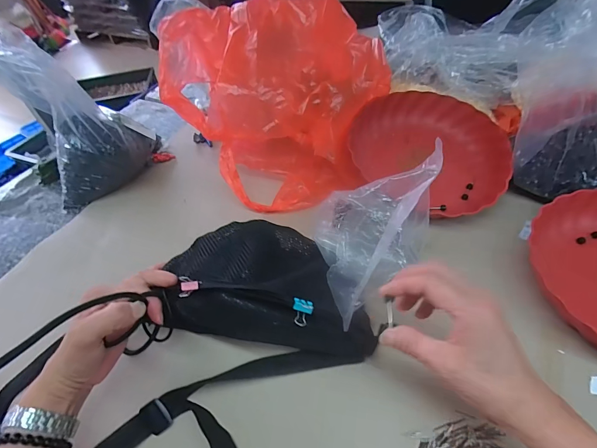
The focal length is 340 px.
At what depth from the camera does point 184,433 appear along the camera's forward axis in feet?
1.12

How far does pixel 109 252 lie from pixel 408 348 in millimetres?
452

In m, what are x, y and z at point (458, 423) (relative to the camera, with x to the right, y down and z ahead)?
(0.155, 0.193, 0.321)

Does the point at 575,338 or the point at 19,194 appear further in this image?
the point at 19,194

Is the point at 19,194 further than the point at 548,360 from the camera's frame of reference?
Yes

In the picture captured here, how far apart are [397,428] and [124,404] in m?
0.30

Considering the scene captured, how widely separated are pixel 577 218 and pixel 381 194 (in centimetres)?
31.0

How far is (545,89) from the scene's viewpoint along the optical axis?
0.50 m

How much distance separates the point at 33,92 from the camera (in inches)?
21.99

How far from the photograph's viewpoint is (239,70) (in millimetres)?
469

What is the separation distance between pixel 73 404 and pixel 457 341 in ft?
1.12

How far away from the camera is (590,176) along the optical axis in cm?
43.6

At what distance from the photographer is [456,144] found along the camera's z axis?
1.904 feet

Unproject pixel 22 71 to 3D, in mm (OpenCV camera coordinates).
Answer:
(-406, -224, 510)

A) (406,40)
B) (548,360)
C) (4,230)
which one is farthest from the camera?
(406,40)

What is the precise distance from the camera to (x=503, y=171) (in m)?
0.50

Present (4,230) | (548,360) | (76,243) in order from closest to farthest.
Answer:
(548,360), (76,243), (4,230)

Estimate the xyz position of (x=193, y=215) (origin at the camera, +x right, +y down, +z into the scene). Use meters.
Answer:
(-0.174, -0.013, 0.567)

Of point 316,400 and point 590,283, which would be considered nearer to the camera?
point 316,400

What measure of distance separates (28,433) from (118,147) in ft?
1.31

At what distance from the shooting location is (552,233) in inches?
17.44

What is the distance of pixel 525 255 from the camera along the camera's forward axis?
15.66 inches

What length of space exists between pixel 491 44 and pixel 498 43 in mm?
11
